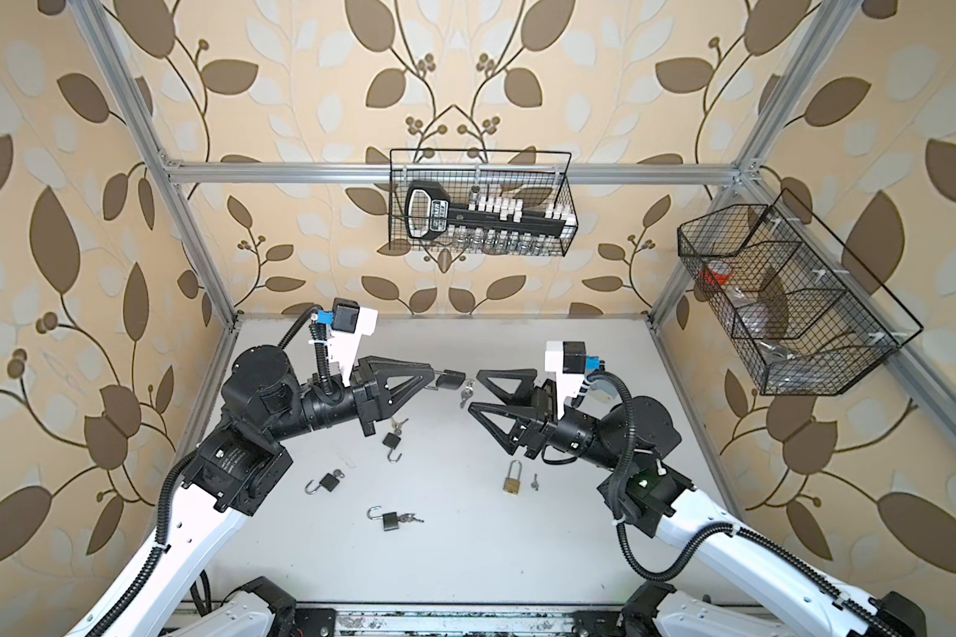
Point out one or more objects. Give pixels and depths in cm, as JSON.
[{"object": "black tool rack in basket", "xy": [482, 220], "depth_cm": 86.5}, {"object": "black padlock", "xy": [328, 482], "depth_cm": 93.2}, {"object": "red cap in basket", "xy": [719, 272], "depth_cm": 89.2}]
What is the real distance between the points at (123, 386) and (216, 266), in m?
0.426
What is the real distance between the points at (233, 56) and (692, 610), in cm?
113.6
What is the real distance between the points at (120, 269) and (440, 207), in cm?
61.5
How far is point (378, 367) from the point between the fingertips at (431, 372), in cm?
7.2
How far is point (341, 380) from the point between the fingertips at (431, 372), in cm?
11.4
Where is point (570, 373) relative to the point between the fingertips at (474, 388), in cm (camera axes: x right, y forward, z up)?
10.3, -6.3, 2.1
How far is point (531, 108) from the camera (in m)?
0.854
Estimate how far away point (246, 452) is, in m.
0.461
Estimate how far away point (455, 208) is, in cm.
85.1
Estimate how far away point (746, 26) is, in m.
0.754
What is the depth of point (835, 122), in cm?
74.1
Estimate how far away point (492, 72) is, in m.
0.809
